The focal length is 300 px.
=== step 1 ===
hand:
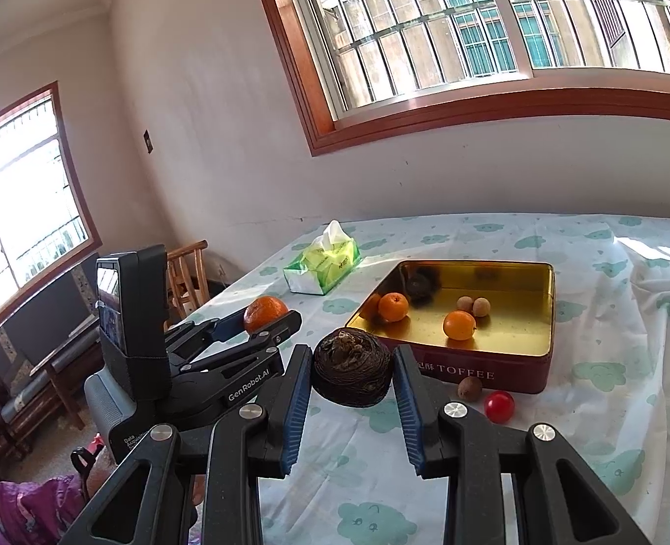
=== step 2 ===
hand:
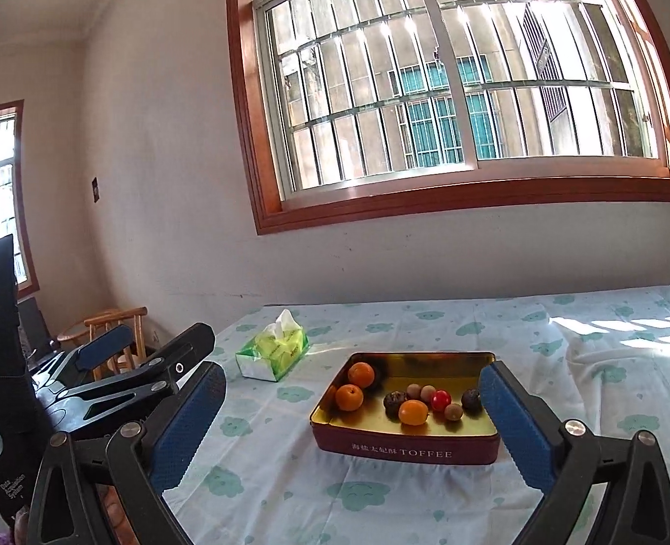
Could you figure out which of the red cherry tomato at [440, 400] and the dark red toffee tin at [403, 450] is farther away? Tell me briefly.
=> Looks like the red cherry tomato.
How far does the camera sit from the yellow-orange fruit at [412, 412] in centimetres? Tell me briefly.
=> Looks like 35.8cm.
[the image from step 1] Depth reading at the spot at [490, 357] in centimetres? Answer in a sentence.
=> It's roughly 24.5cm from the lens.
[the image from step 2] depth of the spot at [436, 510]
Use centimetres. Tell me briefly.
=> Around 22.6cm.
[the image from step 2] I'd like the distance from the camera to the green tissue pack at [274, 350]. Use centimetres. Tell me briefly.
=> 55.5cm or so.
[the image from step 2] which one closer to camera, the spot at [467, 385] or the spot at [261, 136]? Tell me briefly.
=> Going with the spot at [467, 385].
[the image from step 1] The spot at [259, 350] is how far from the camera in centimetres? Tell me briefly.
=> 19.7cm from the camera.
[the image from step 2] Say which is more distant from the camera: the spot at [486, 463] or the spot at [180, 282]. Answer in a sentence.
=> The spot at [180, 282] is further away.
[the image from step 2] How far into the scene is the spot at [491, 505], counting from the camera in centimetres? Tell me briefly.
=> About 20.9cm from the camera.
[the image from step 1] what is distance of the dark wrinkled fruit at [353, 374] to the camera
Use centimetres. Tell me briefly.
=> Close to 10.9cm.
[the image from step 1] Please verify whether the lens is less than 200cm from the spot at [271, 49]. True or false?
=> True.
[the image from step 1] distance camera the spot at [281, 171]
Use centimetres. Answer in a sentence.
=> I'd estimate 122.8cm.
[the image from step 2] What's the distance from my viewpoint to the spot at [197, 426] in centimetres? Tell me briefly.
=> 8.7cm.
